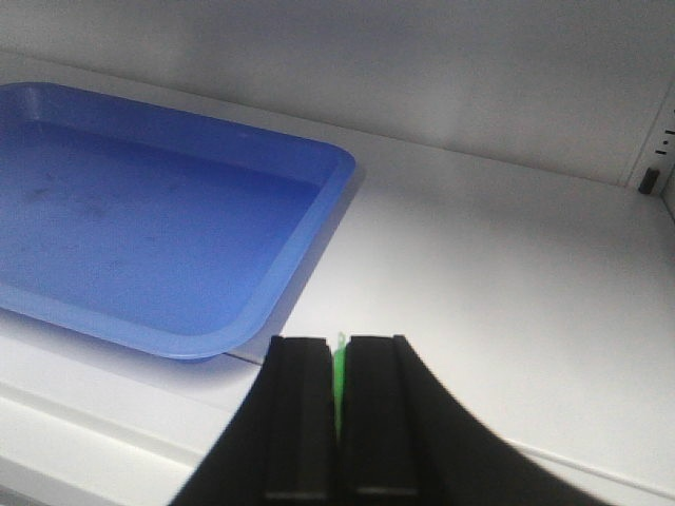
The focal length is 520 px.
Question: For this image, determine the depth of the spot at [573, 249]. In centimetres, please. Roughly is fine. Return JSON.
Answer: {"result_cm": 40}

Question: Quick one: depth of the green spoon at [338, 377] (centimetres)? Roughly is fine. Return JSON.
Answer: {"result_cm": 10}

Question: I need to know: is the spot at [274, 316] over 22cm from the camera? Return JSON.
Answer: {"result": true}

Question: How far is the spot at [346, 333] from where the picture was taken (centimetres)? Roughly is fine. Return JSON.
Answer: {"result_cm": 29}

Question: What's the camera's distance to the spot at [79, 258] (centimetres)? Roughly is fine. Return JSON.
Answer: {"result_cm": 32}

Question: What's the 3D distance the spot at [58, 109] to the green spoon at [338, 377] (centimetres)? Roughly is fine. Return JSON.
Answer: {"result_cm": 47}

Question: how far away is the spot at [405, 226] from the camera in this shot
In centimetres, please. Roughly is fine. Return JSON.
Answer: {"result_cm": 40}

